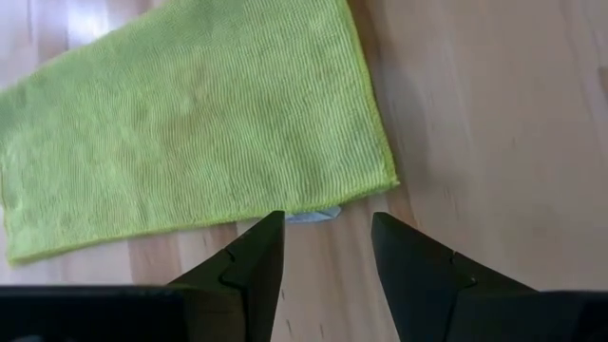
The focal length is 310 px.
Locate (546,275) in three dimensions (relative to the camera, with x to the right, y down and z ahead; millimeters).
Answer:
(100, 43, 127)

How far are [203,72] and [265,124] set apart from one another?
2.08 inches

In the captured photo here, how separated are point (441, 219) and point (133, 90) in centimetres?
19.9

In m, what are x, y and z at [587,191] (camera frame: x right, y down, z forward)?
(0.114, 0.007, 0.123)

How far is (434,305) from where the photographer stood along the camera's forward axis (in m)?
0.067

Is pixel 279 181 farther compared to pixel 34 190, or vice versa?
pixel 34 190

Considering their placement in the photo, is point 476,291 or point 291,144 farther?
point 291,144

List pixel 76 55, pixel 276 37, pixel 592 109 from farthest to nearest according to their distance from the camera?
1. pixel 76 55
2. pixel 276 37
3. pixel 592 109

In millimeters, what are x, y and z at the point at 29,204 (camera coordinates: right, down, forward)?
(-208, 23, 228)

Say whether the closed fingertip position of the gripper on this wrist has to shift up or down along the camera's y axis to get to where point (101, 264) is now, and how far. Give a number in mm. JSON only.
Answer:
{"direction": "down", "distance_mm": 42}

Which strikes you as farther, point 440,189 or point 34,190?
point 34,190

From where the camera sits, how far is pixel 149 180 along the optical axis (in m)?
0.192

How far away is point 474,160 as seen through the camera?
5.38 inches

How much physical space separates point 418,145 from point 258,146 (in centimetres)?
8.3

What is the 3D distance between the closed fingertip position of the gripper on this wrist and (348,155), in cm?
5.3

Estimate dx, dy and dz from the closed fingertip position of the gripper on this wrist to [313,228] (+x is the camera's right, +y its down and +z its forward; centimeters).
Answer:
(-0.6, 0.9, 4.9)

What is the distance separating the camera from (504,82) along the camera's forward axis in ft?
0.438

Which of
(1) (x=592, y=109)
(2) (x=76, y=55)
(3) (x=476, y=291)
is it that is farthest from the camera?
(2) (x=76, y=55)

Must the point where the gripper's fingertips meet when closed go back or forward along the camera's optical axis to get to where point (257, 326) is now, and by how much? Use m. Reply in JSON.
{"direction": "back", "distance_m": 0.043}

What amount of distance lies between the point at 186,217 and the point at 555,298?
17.7cm

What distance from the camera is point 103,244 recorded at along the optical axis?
205 millimetres

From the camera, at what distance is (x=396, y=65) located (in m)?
0.148

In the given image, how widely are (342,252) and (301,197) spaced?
0.035 meters

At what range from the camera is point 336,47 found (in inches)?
6.16

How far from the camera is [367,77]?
0.485ft

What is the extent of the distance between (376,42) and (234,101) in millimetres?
83

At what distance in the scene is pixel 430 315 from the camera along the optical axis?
0.068 m
